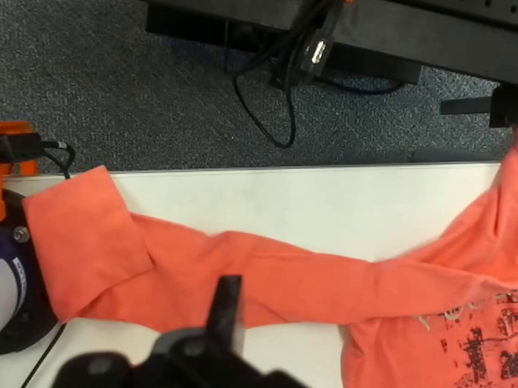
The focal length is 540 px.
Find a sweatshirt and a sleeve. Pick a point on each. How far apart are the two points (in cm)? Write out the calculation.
Sweatshirt: at (442, 295), depth ≈ 56.3 cm
Sleeve: at (280, 278), depth ≈ 53.3 cm
Offset across the image ≈ 17.0 cm
Depth offset = 56.3 - 53.3 = 3.0 cm
Total distance = sqrt(offset across the image^2 + depth offset^2) = sqrt(17.0^2 + 3.0^2) = 17.3 cm
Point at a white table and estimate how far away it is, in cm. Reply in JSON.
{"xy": [287, 207], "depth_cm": 54.3}
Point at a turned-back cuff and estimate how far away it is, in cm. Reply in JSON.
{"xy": [89, 241], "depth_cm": 49.3}
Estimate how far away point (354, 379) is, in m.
0.586
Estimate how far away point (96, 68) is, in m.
1.214
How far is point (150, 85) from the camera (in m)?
1.242
